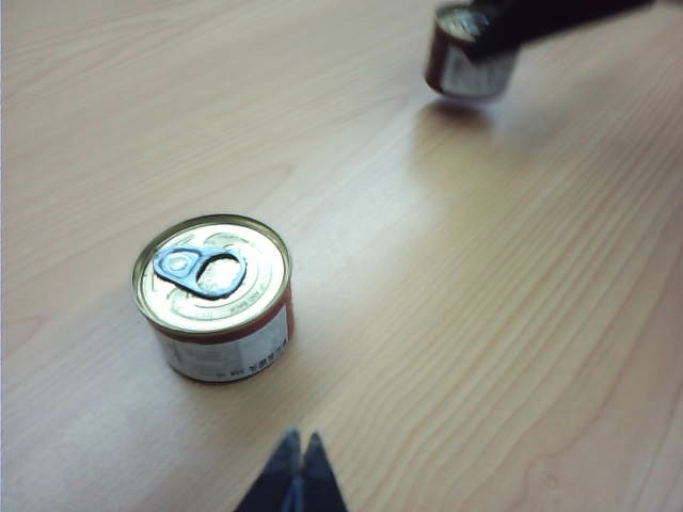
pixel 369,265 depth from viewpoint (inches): 8.8
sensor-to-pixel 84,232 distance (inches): 9.1
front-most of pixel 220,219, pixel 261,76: pixel 220,219
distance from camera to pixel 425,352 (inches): 7.7
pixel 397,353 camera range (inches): 7.6
